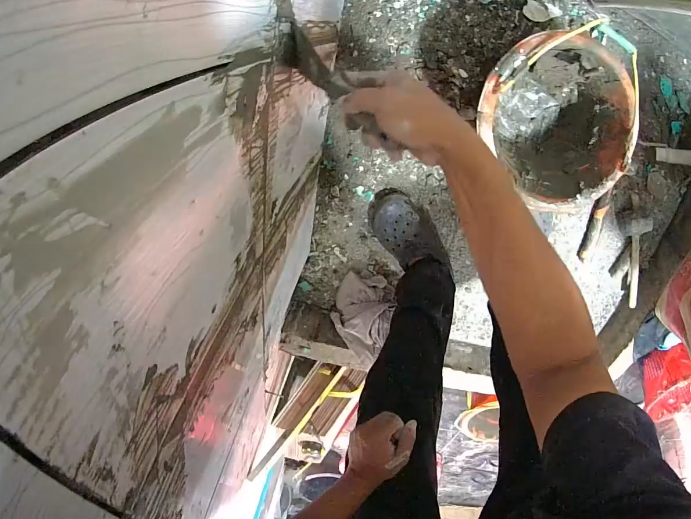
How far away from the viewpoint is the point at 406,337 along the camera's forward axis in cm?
65.3

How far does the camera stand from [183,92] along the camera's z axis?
0.187m

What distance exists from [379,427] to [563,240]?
2.073 feet

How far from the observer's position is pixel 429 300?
2.298 ft

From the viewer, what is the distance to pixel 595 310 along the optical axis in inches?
32.80

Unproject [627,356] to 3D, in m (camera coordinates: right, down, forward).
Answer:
(0.793, 0.261, 0.745)

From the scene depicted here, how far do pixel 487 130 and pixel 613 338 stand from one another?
777mm

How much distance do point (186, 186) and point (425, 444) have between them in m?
0.495

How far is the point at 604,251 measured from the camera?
73.2 cm

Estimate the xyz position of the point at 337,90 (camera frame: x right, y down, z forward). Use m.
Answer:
(-0.007, -0.159, 0.313)

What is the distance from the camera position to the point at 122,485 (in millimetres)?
180

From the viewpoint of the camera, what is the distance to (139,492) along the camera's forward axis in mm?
204

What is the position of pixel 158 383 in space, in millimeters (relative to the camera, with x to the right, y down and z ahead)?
(-141, 92, 232)

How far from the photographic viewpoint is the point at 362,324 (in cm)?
87.4

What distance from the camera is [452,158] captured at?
274mm
